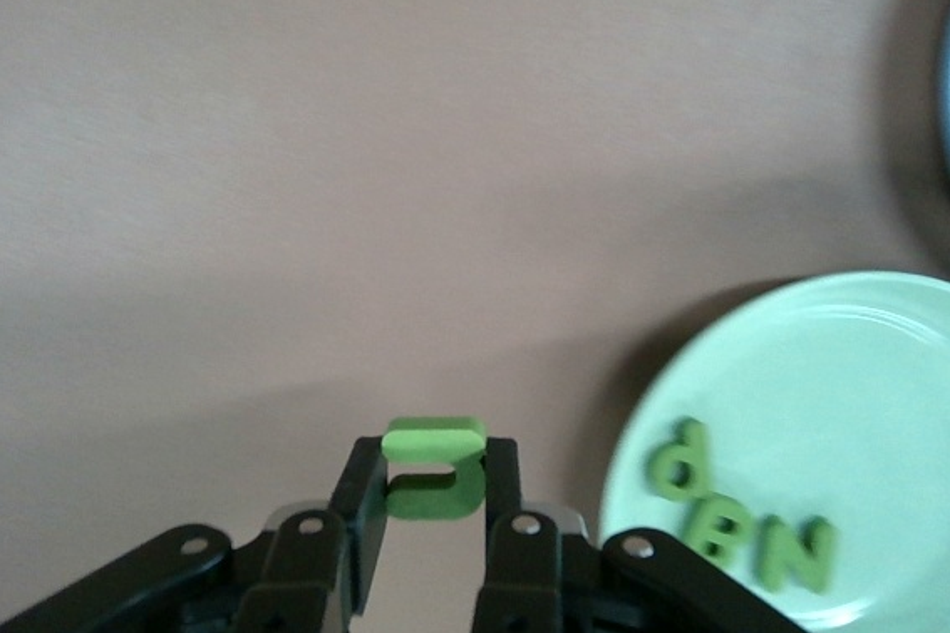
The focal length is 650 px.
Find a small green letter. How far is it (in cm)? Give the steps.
Pixel: (679, 473)
Edge pixels: (679, 427), (679, 499)
Size in pixels = 499 - 427 = 72 px
Physical size ≈ 2.9 cm
Depth = focal length × physical size / size in pixels = 650 × 2.9 / 72 = 26.2 cm
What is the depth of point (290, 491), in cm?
26.5
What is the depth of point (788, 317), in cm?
25.6
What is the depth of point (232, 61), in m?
0.243
